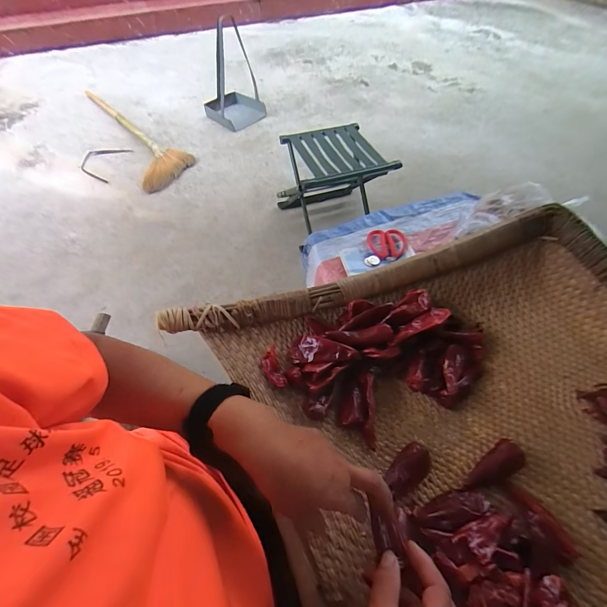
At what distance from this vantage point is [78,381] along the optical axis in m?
0.25

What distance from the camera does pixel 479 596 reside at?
30.9cm

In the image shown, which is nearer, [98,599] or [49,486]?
[98,599]

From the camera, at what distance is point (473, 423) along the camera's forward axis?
47.4 cm

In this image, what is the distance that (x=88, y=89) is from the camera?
6.273 ft

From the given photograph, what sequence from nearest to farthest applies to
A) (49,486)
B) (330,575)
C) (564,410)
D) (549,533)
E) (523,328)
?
(49,486)
(330,575)
(549,533)
(564,410)
(523,328)

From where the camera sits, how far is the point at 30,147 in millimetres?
1682

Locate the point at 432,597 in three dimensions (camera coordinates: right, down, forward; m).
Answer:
(0.106, 0.243, 0.266)

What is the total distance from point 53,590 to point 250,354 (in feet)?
1.09

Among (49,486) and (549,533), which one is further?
(549,533)

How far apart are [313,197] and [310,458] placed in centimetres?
140.4

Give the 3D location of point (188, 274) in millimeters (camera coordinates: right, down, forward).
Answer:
(-442, -111, 1234)

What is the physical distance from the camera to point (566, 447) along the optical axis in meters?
0.46

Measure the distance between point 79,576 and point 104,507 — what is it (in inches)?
1.31

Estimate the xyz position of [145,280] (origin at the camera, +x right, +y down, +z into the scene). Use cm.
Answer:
(-60.2, -8.7, 122.8)

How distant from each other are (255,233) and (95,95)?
1493 mm

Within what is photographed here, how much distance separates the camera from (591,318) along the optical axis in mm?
523

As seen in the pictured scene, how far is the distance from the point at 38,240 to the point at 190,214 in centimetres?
62.5

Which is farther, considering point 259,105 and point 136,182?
point 259,105

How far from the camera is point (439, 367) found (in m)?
0.50

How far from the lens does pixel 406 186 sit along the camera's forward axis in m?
1.75

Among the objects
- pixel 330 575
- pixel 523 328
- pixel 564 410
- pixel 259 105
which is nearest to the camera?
pixel 330 575

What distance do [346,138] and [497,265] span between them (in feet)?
3.08
